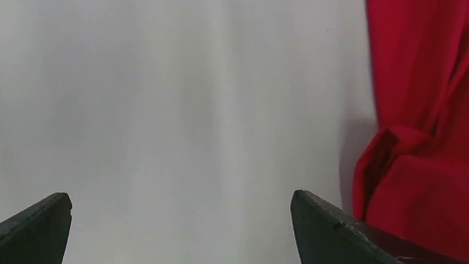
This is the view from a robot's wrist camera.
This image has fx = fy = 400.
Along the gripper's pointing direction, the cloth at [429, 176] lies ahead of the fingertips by 0.076 m.
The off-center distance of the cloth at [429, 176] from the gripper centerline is 0.170 m right.
